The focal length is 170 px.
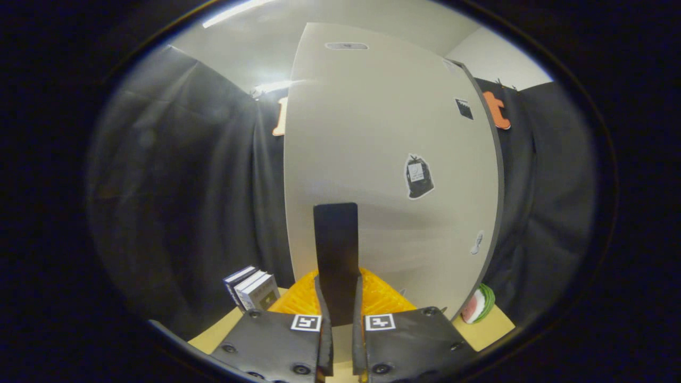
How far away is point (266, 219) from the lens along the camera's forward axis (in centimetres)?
80.1

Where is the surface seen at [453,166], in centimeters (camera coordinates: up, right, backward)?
(4.2, 12.5, -17.2)

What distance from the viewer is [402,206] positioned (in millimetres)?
167

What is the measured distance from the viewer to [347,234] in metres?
0.124

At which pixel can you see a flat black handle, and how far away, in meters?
[335, 239], 0.122 meters

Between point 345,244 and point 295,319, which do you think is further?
point 345,244

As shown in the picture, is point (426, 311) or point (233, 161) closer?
point (426, 311)

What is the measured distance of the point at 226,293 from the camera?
562mm

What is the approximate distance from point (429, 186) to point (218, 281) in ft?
2.926

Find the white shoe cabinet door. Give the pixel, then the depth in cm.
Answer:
(372, 159), 15.7 cm

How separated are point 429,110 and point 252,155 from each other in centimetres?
89.0

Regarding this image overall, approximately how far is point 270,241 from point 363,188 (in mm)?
798

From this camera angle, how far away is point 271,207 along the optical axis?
31.32 inches

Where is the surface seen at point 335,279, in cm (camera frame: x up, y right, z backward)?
(-7.2, -0.7, -12.2)

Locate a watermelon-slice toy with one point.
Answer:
(479, 304)

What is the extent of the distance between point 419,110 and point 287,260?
87.2 cm

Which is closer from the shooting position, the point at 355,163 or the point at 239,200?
the point at 355,163

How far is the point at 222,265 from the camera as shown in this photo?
595 mm

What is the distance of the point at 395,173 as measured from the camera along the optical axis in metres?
0.162

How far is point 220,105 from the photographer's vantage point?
0.543 metres
